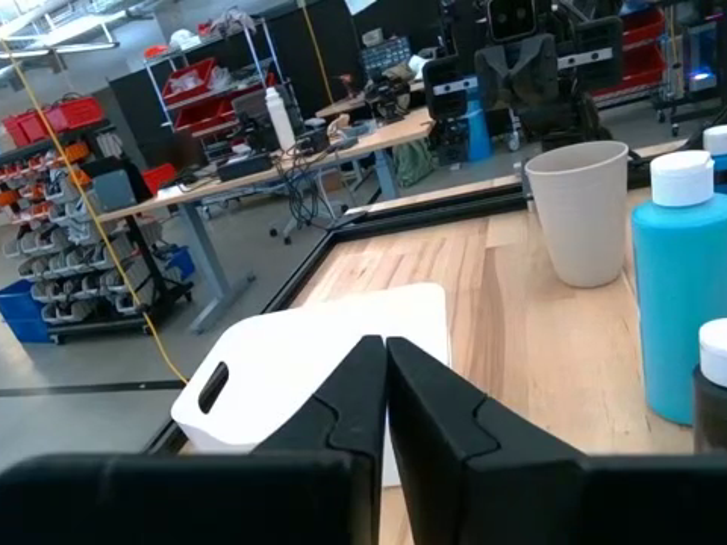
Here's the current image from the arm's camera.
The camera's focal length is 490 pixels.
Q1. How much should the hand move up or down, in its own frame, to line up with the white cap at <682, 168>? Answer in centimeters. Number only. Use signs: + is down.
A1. -2.4

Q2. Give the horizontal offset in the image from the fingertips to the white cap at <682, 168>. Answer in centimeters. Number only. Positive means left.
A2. -15.8

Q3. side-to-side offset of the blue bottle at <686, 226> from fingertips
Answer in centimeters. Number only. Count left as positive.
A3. -16.2

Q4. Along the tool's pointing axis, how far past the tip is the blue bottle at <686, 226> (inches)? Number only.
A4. 5.6

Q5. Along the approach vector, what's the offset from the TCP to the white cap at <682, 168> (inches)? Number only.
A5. 5.8

